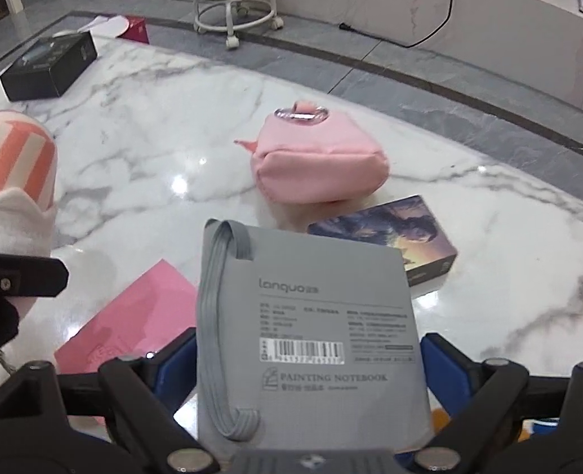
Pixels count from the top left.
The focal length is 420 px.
Query: distance camera point x=545, y=141
Roughly is fine.
Result: 98 cm
Query: how far away is the grey painting notebook at x=317, y=327 from the camera in this shot
Roughly is fine.
Result: 12 cm
Query: depth of the plush toy at x=7, y=180
Roughly is fine.
Result: 16 cm
Query: Work out how far point x=272, y=438 is from the camera's viewpoint. Roughly is fine.
Result: 10 cm
